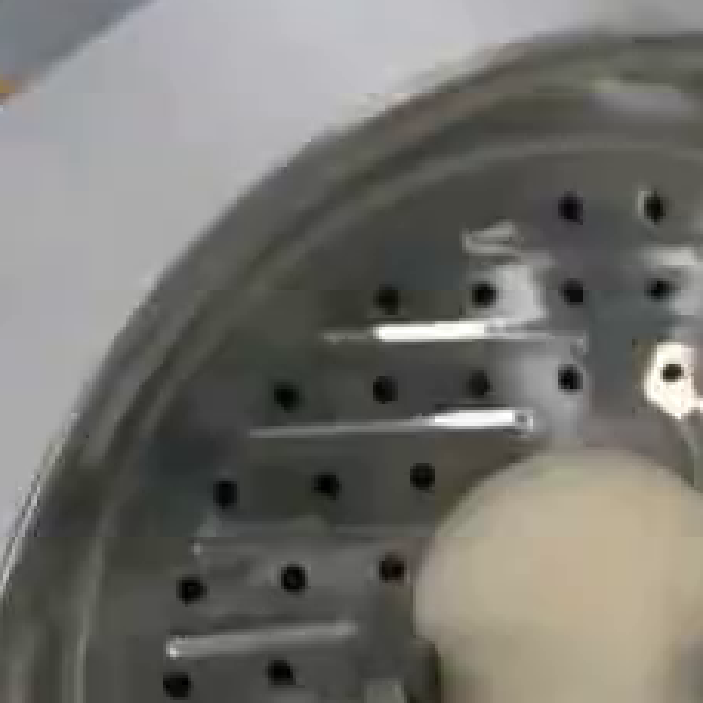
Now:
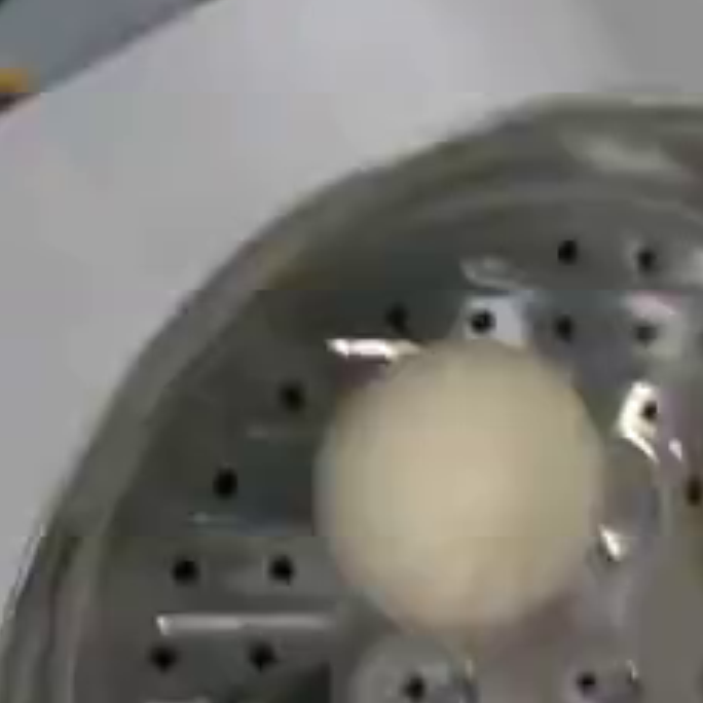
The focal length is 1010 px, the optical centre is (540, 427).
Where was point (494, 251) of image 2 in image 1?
[489, 216]
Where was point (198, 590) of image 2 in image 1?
[207, 609]
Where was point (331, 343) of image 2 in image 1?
[319, 336]
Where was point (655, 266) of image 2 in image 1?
[666, 216]
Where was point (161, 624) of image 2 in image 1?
[171, 648]
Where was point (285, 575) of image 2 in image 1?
[296, 584]
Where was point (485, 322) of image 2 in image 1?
[486, 294]
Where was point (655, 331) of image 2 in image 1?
[671, 285]
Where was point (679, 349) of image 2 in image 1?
[700, 303]
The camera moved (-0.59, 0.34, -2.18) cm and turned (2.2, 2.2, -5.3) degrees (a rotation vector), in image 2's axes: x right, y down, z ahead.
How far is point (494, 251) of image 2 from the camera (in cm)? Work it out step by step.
Match in image 1: (489, 216)
Lens distortion: small
Without the rotation = (489, 216) rotated by (-2.2, -2.2, 5.3) degrees = (468, 250)
Parallax in x = 468 - 494 = -26 px
Pixels from centre = 468 - 540 = -72 px
Depth = (focal length * move right - pixels from centre * move ahead) / parallax = (1010 * (-0.59) - (-72) * (-2.18)) / (-26) = (-595.9 - 156.96) / (-26) = -752.86 / (-26) = 29.0 cm
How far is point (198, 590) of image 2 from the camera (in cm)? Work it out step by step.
Match in image 1: (207, 609)
Lens distortion: small
Without the rotation = (207, 609) rotated by (-2.2, -2.2, 5.3) degrees = (143, 618)
Parallax in x = 143 - 198 = -55 px
Pixels from centre = 143 - 540 = -397 px
Depth = (focal length * move right - pixels from centre * move ahead) / parallax = (1010 * (-0.59) - (-397) * (-2.18)) / (-55) = (-595.9 - 865.46) / (-55) = -1461.36 / (-55) = 26.6 cm
